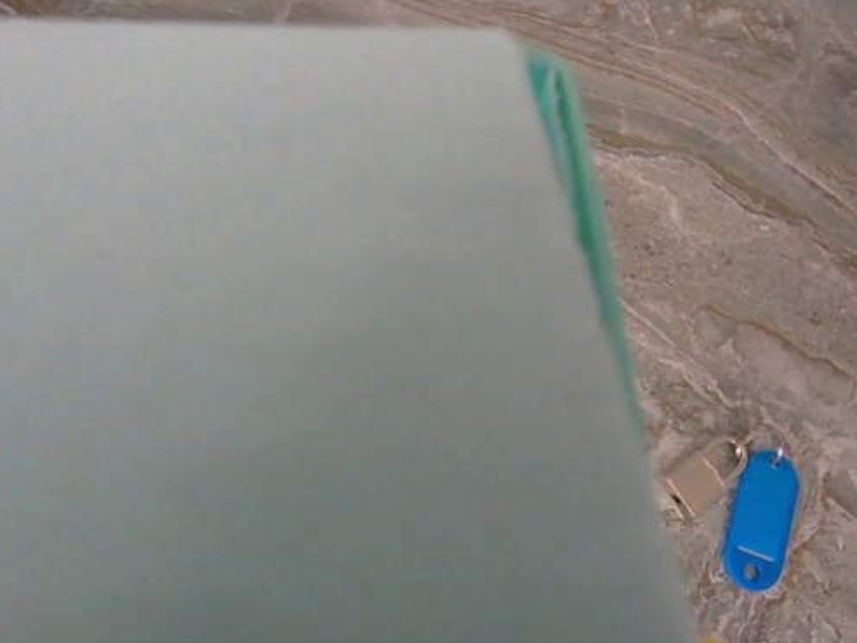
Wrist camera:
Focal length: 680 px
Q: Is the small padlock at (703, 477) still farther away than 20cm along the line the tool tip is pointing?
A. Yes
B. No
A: B
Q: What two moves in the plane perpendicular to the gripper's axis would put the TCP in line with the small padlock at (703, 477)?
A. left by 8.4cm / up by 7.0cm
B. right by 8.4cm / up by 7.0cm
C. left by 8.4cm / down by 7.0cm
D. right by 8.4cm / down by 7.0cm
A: D
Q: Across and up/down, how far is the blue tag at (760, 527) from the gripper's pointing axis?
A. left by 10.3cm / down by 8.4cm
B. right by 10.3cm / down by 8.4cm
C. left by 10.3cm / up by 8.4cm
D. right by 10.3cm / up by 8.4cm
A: B
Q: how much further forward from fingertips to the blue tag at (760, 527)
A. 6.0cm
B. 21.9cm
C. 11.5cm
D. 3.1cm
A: C
